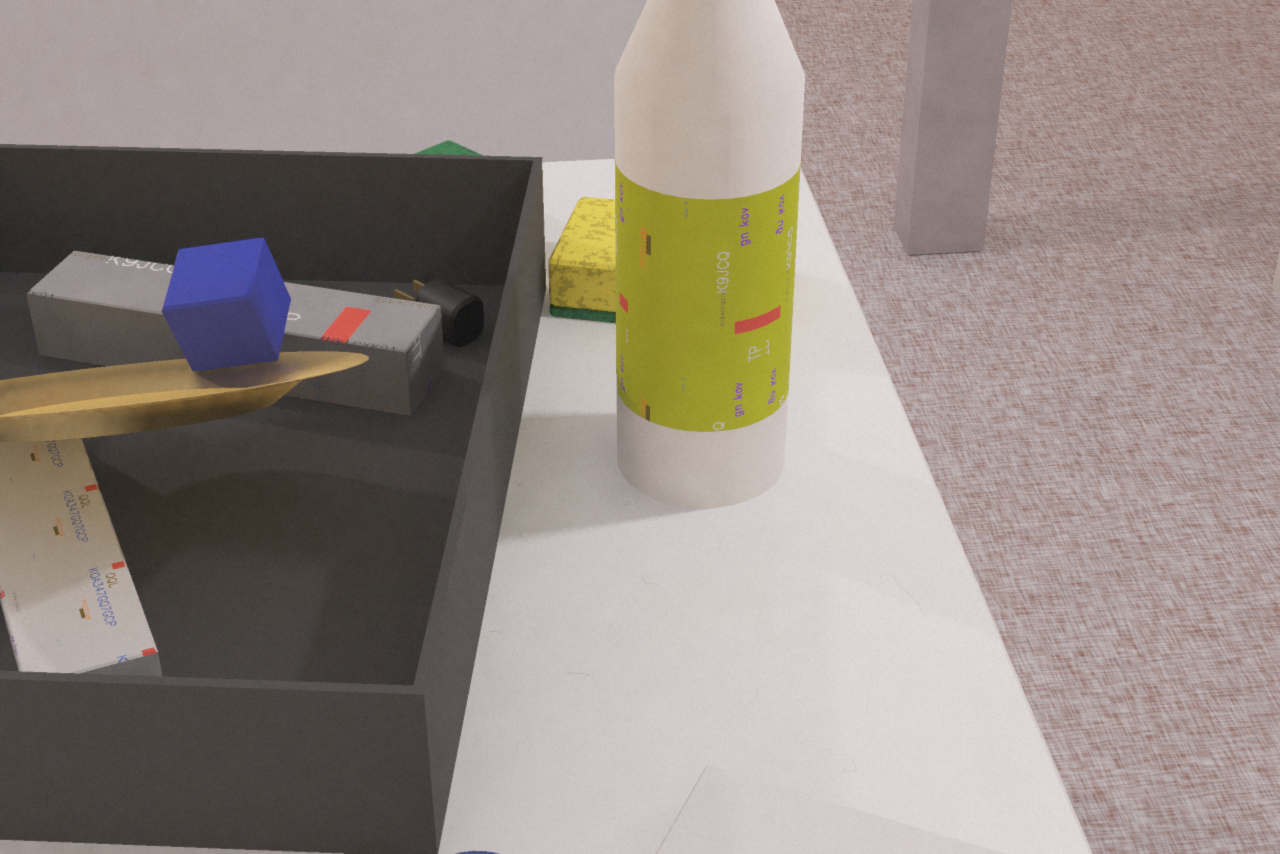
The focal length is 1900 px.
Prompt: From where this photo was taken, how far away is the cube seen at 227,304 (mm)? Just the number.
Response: 803

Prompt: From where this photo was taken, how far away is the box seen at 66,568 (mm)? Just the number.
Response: 728

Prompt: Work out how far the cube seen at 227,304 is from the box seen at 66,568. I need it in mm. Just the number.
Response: 138

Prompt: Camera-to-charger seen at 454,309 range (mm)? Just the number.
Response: 920

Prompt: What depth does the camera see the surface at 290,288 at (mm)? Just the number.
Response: 911

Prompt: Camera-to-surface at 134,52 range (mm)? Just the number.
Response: 1308

